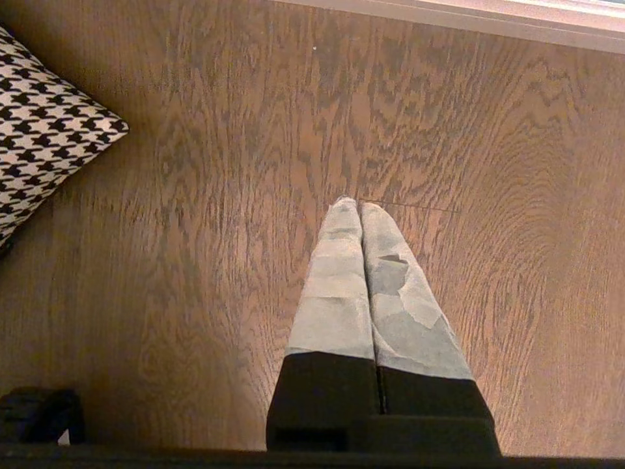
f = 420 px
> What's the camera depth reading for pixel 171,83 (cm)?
50.7 centimeters
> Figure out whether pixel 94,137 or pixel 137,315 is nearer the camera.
pixel 94,137
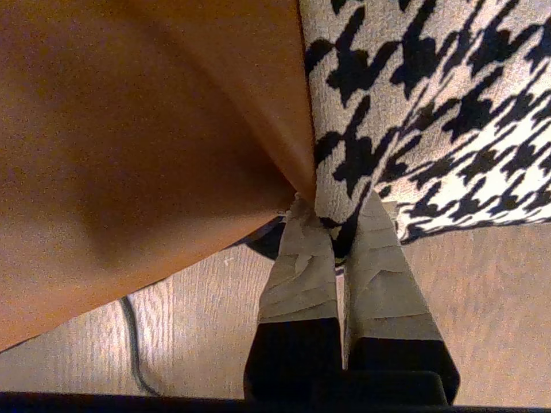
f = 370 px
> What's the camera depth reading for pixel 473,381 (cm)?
69.8 centimeters
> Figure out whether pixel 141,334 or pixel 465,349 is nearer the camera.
pixel 141,334
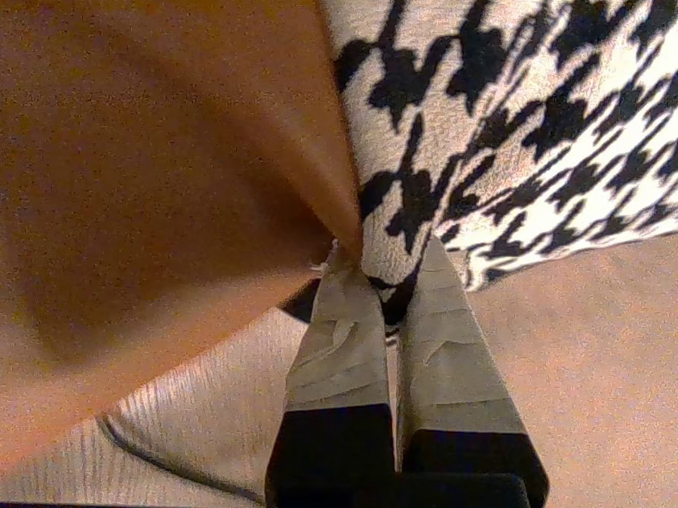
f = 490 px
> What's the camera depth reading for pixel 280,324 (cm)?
45.9 centimeters
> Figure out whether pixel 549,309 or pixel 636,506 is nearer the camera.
pixel 549,309
